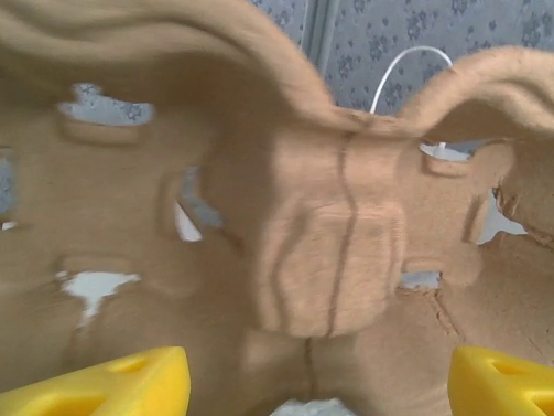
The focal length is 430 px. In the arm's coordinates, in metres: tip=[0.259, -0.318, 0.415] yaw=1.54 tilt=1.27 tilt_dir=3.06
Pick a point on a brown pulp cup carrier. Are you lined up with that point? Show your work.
Brown pulp cup carrier: at (286, 306)
Where the gripper would land, going straight down: (307, 403)
Gap right in the image ≈ -0.008 m
Gap up in the image ≈ 0.009 m
Image right, in the arm's axes = (cos(yaw), sin(yaw)) = (cos(1.54), sin(1.54)) = (0.031, 1.000)
Image up, in the arm's axes = (-sin(yaw), cos(yaw)) = (-1.000, 0.031)
Move = gap right · image right + gap up · image up = -0.008 · (0.031, 1.000) + 0.009 · (-1.000, 0.031) = (-0.009, -0.008) m
New position = tip + move = (0.259, -0.318) + (-0.009, -0.008) = (0.250, -0.326) m
Distance to move = √((-0.009)² + (-0.008)²) = 0.012 m
Lined up (within 0.02 m)? 0.012 < 0.02, so yes
